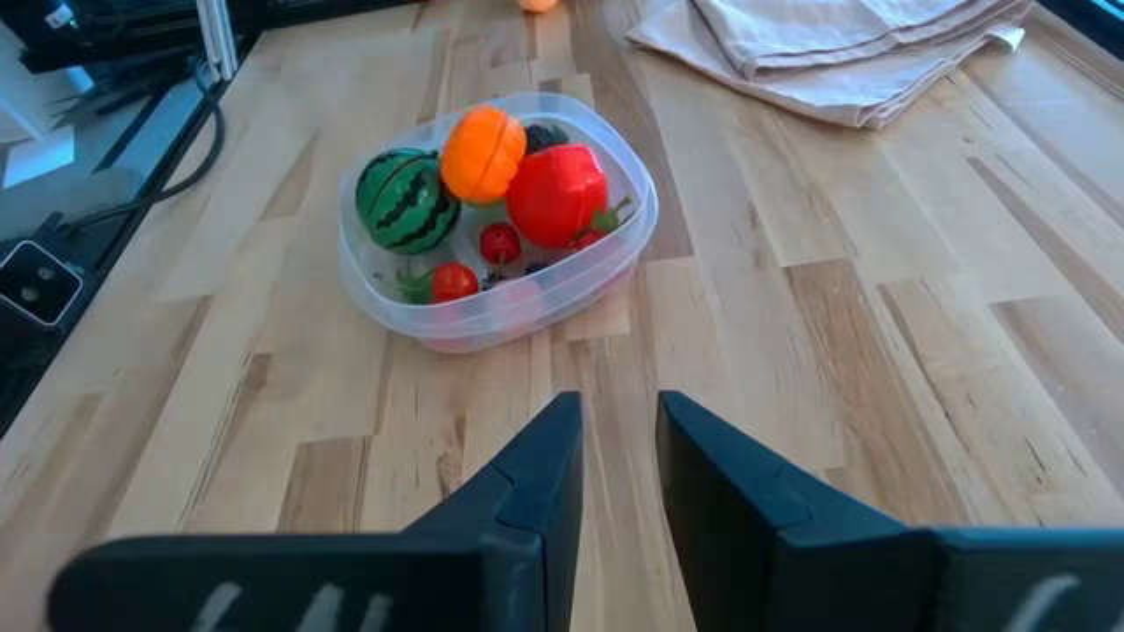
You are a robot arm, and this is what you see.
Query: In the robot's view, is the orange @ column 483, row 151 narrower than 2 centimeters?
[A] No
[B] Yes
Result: A
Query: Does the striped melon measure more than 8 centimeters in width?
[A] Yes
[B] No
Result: B
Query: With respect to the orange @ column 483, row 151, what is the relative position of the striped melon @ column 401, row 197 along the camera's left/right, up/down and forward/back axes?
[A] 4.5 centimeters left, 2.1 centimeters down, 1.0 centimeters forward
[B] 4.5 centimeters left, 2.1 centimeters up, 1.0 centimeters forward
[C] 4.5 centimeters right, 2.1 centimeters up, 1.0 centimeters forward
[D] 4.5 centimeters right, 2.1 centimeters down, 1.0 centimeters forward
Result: A
